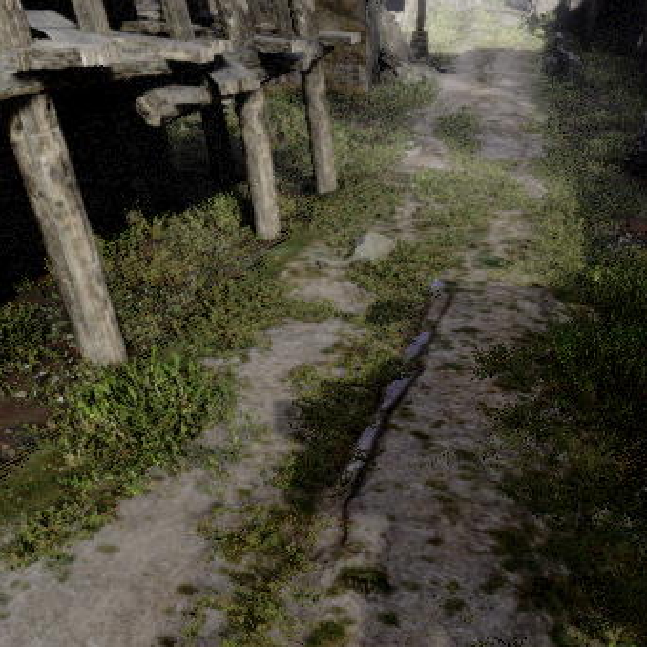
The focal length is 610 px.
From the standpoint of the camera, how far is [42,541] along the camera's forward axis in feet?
13.2

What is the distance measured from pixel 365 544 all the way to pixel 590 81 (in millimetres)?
24398

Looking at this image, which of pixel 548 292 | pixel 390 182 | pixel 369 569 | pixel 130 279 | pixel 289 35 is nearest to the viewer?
pixel 369 569

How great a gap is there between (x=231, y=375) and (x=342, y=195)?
21.4ft

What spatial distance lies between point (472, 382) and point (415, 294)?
2.17 meters

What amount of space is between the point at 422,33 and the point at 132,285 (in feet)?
71.5

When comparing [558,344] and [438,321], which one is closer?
[558,344]

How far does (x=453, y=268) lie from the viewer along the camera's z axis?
341 inches

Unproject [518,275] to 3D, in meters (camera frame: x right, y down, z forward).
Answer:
(2.72, -0.65, 8.34)

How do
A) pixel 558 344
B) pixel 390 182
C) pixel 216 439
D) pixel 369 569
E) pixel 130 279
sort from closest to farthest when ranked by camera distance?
pixel 369 569, pixel 216 439, pixel 558 344, pixel 130 279, pixel 390 182

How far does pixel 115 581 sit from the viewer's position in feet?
12.5

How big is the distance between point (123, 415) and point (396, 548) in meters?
2.45

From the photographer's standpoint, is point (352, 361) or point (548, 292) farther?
point (548, 292)

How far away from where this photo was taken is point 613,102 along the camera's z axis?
821 inches

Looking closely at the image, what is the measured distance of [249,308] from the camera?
745 cm

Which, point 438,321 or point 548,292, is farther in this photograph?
point 548,292

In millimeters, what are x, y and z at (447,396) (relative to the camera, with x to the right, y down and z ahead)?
(1197, 702, 5703)

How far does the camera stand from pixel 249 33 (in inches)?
362

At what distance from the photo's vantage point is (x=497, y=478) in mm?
4579

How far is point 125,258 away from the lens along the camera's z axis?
29.4 feet

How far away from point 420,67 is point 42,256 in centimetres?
1871

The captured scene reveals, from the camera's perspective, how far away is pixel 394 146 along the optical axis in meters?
14.4

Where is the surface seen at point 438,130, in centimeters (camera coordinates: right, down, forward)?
(306, -496, 1636)
